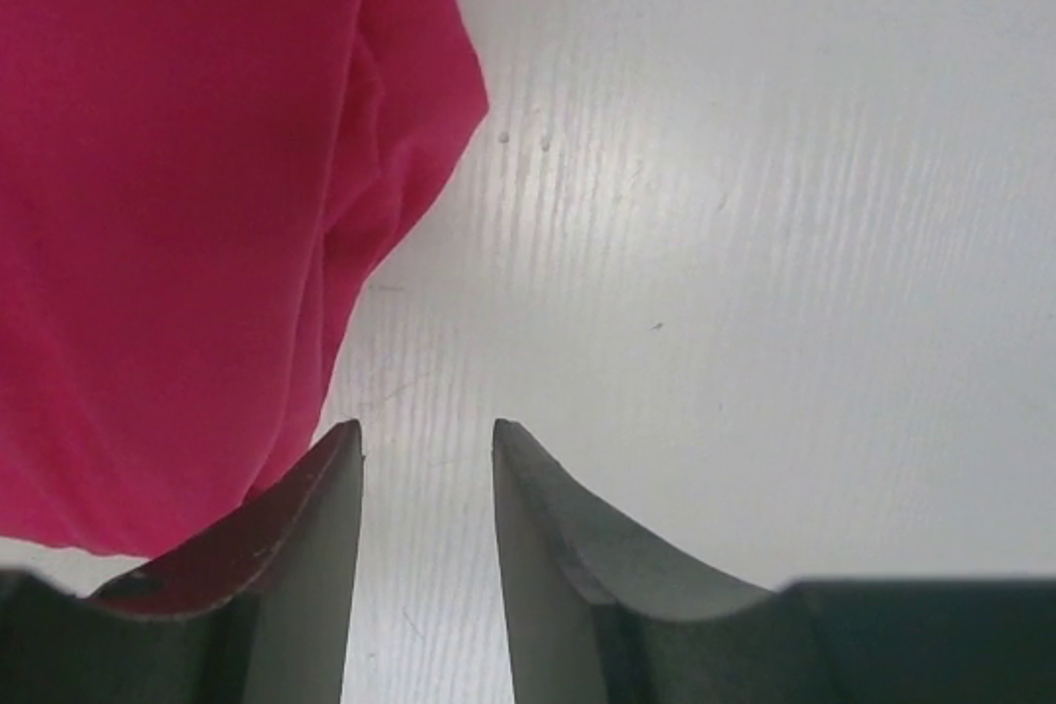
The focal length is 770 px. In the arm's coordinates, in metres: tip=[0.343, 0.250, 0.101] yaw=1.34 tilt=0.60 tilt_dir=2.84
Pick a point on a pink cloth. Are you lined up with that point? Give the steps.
Pink cloth: at (132, 116)
Going straight down, the gripper lands at: (415, 330)
Gap right in the image ≈ -0.061 m
Gap up in the image ≈ 0.062 m
Image right, in the arm's axes = (cos(yaw), sin(yaw)) = (cos(1.34), sin(1.34)) = (0.229, 0.973)
Image up, in the arm's axes = (-sin(yaw), cos(yaw)) = (-0.973, 0.229)
Move = gap right × image right + gap up × image up = -0.061 × (0.229, 0.973) + 0.062 × (-0.973, 0.229) = (-0.074, -0.045) m
Goal = tip + move = (0.343, 0.250) + (-0.074, -0.045) = (0.269, 0.205) m
Length of the move = √((-0.074)² + (-0.045)²) = 0.087 m
Lined up (within 0.02 m)? 0.087 ≥ 0.02, so no
